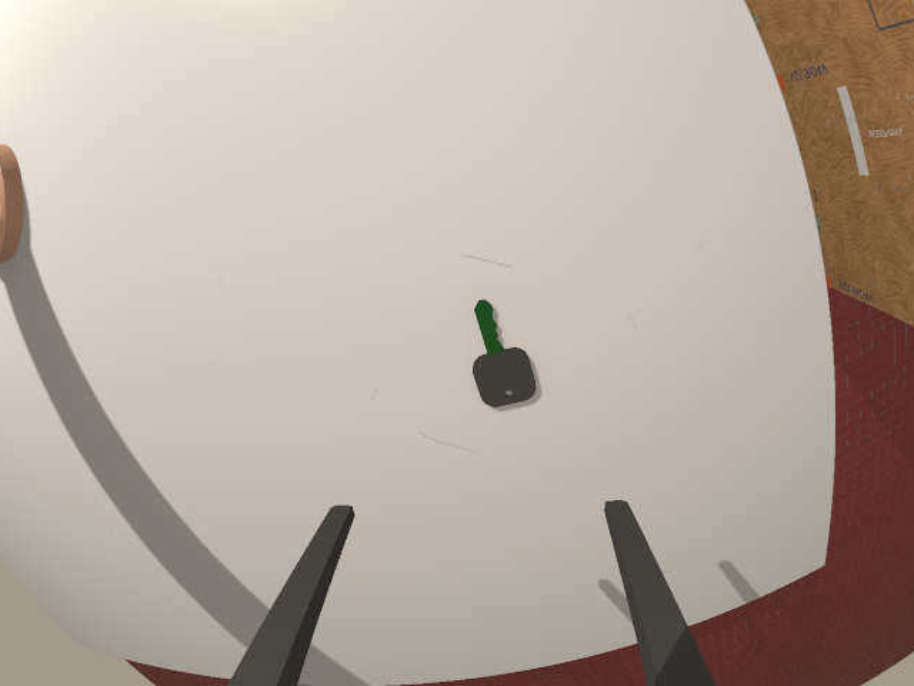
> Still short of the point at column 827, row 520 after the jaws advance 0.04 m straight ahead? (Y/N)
Y
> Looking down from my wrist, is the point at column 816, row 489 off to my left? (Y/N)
N
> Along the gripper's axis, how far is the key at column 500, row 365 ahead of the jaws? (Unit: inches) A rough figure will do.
Approx. 4 in.
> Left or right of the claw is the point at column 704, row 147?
From what I can see, right.
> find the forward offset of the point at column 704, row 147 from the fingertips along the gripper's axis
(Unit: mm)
About 94 mm along the axis.
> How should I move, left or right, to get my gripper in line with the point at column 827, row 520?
Right, I think.
